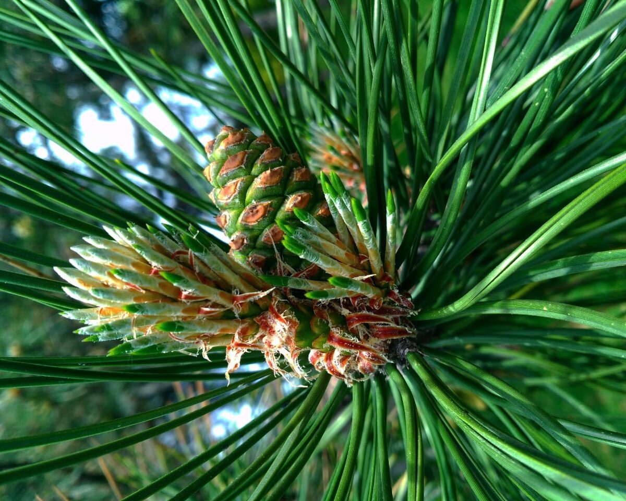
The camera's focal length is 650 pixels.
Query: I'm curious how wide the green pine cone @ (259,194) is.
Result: Looks like 0.9 in.
